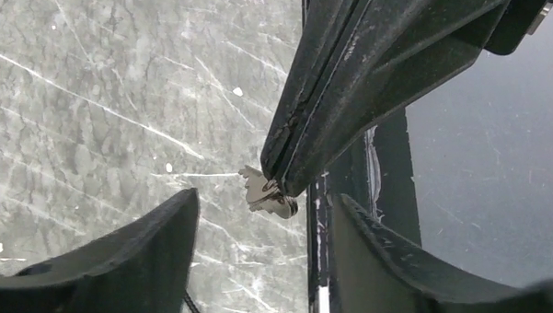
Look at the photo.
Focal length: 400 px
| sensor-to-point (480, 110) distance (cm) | 50.3 |
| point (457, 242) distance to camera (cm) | 42.9 |
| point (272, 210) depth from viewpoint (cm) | 11.5 |
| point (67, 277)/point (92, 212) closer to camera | point (67, 277) |
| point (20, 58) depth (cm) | 35.4 |
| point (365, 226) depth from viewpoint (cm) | 10.6 |
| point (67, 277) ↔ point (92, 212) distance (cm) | 28.8 |
